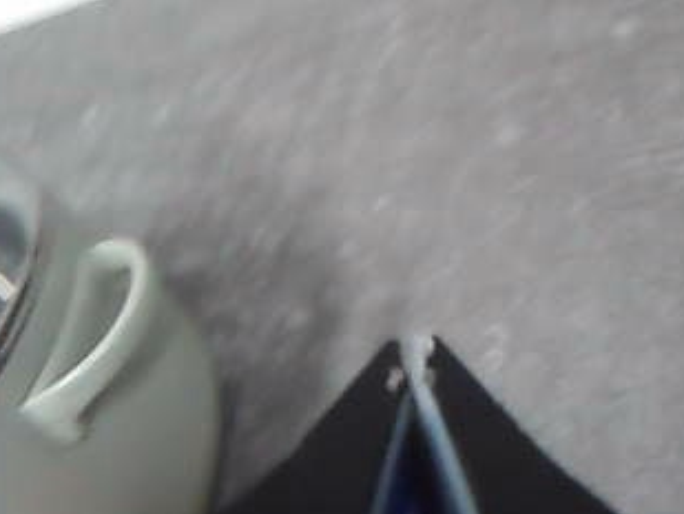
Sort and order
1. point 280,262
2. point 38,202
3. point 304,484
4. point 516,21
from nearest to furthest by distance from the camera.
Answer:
point 304,484, point 38,202, point 280,262, point 516,21

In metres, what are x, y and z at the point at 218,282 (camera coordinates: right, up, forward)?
(-0.065, -0.013, 0.538)

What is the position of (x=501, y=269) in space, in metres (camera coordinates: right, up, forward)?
(0.071, -0.006, 0.442)

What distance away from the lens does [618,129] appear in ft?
1.513

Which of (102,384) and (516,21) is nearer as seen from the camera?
(102,384)

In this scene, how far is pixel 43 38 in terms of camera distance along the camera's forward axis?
2.972 feet

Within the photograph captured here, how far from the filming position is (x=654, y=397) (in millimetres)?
363

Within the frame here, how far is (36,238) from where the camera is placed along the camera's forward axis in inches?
14.25

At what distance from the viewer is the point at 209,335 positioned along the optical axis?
512mm

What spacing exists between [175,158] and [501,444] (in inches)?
22.29

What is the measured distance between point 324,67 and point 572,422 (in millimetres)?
331

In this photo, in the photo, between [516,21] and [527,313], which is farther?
[516,21]

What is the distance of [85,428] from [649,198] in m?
0.245

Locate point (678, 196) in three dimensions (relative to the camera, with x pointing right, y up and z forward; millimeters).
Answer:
(143, 26, 416)

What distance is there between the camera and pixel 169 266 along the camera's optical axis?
22.42 inches

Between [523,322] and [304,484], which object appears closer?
[304,484]

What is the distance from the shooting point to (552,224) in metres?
0.444

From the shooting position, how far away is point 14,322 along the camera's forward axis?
34.1cm

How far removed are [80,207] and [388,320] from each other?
288 mm

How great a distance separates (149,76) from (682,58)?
418 millimetres

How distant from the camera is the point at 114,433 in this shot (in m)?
0.363

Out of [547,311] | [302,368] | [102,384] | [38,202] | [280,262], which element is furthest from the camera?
[280,262]

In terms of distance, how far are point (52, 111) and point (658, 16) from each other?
482 mm
